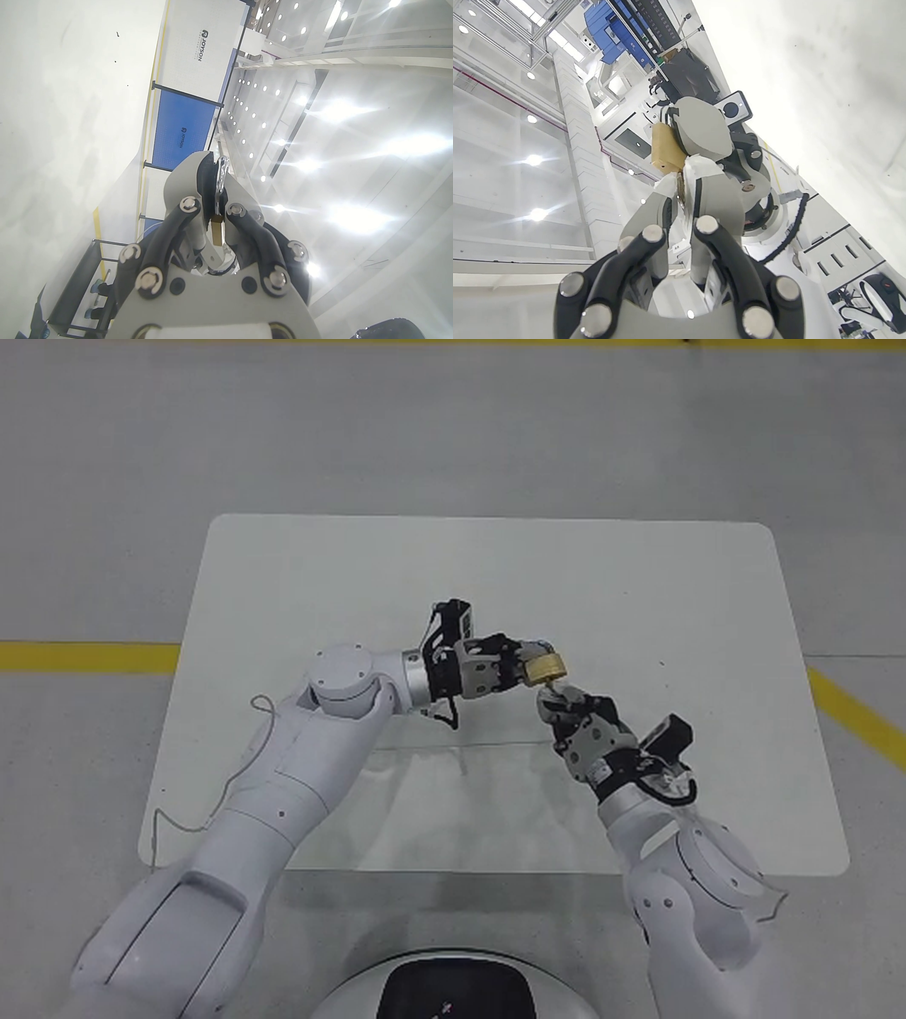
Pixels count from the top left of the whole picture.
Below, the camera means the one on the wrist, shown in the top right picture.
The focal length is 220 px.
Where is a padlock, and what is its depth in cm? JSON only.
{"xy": [665, 148], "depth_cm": 13.9}
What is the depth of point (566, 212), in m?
3.758
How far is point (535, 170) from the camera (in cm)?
370.1
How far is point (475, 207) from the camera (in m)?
2.729
